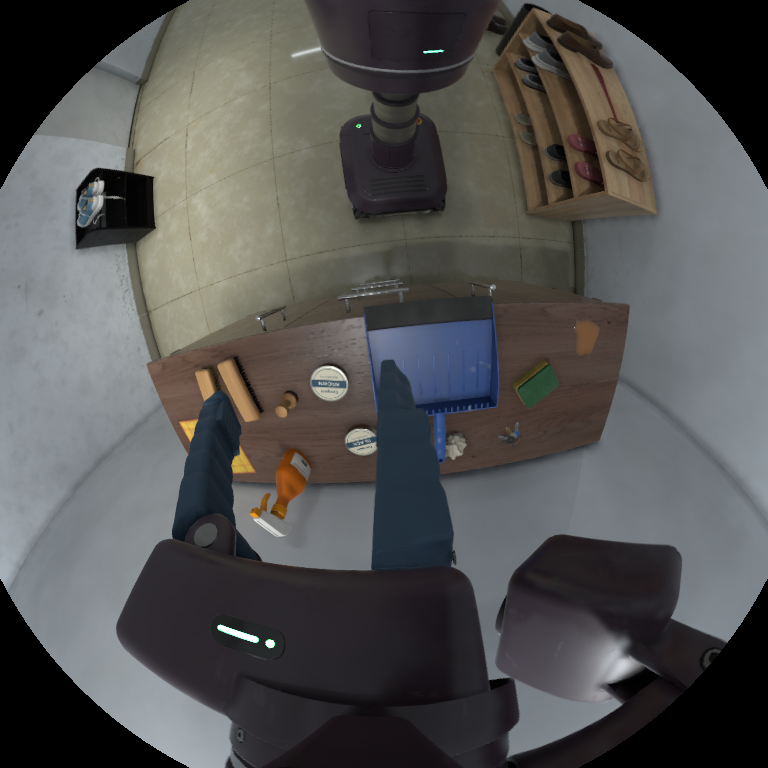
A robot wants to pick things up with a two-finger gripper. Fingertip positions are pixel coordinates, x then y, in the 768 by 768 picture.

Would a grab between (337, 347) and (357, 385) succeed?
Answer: No

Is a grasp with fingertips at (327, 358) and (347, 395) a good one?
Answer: Yes

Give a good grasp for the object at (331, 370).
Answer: [[311, 370], [351, 389]]

